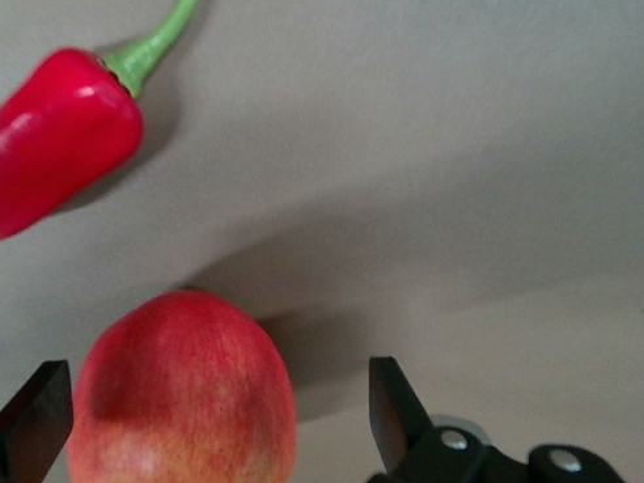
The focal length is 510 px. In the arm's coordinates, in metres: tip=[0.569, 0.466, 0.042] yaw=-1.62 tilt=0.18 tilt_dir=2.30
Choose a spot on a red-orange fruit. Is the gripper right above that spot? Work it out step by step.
Red-orange fruit: at (183, 390)
Where the gripper would land: (221, 368)
Gap right in the image ≈ -0.007 m
Gap up in the image ≈ 0.007 m, after correcting for the viewing angle (in raw pixels, the point is below the landing spot)
Image right, in the arm's axes = (cos(yaw), sin(yaw)) = (cos(-1.62), sin(-1.62)) = (-0.049, -0.999)
Image up, in the arm's axes = (-sin(yaw), cos(yaw)) = (0.999, -0.049)
Move = gap right × image right + gap up × image up = -0.007 × (-0.049, -0.999) + 0.007 × (0.999, -0.049) = (0.007, 0.007) m
New position = tip + move = (0.569, 0.466) + (0.007, 0.007) = (0.576, 0.473) m
Length of the move = √(0.007² + 0.007²) = 0.010 m
Lined up (within 0.02 m)? 0.010 < 0.02, so yes
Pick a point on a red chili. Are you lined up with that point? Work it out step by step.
Red chili: at (3, 176)
Where the gripper would land: (221, 368)
Gap right in the image ≈ -0.068 m
Gap up in the image ≈ 0.063 m
Image right, in the arm's axes = (cos(yaw), sin(yaw)) = (cos(-1.62), sin(-1.62)) = (-0.049, -0.999)
Image up, in the arm's axes = (-sin(yaw), cos(yaw)) = (0.999, -0.049)
Move = gap right × image right + gap up × image up = -0.068 × (-0.049, -0.999) + 0.063 × (0.999, -0.049) = (0.066, 0.065) m
New position = tip + move = (0.569, 0.466) + (0.066, 0.065) = (0.635, 0.531) m
Length of the move = √(0.066² + 0.065²) = 0.093 m
Lined up (within 0.02 m)? 0.093 ≥ 0.02, so no
